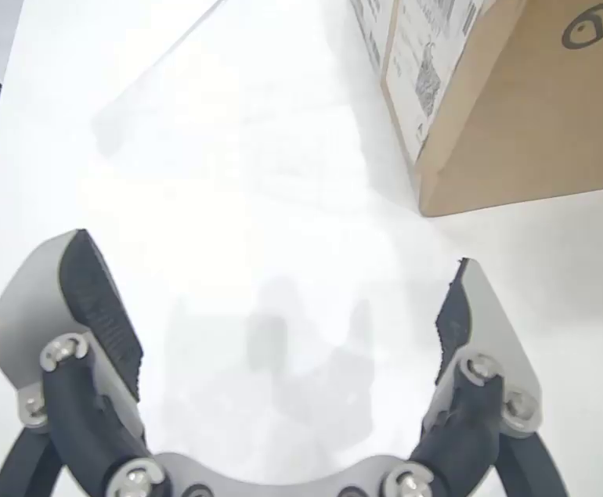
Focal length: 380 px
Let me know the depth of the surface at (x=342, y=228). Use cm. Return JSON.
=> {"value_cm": 25.1}
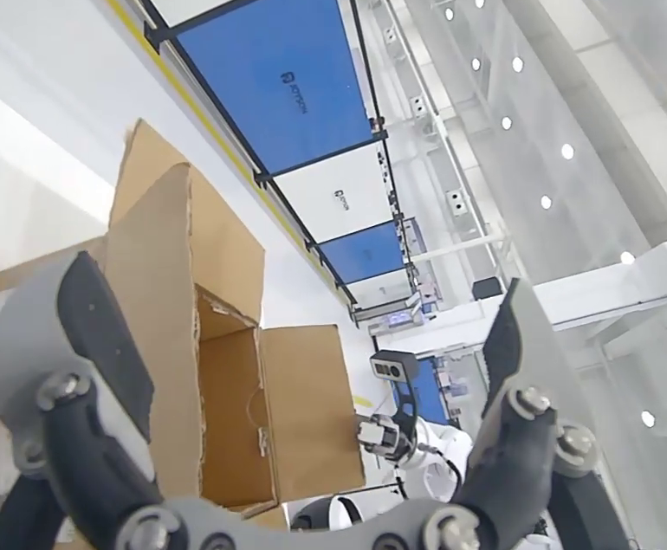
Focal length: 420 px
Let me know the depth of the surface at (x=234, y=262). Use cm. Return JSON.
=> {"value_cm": 52.9}
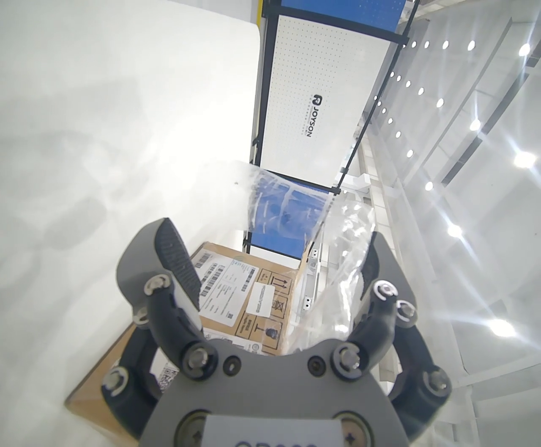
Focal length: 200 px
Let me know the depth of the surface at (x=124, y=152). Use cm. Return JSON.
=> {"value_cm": 14.0}
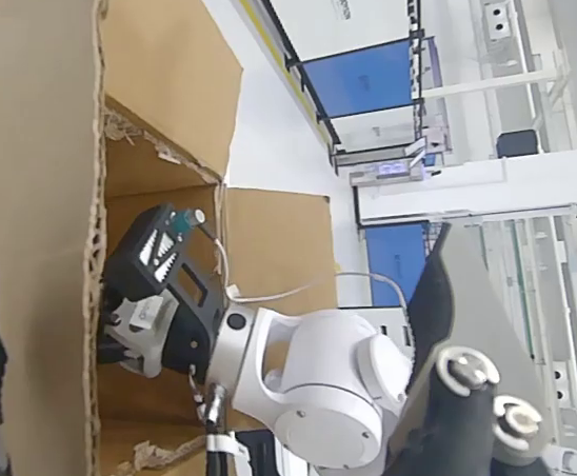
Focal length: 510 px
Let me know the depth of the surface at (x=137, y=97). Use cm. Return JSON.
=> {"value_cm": 31.5}
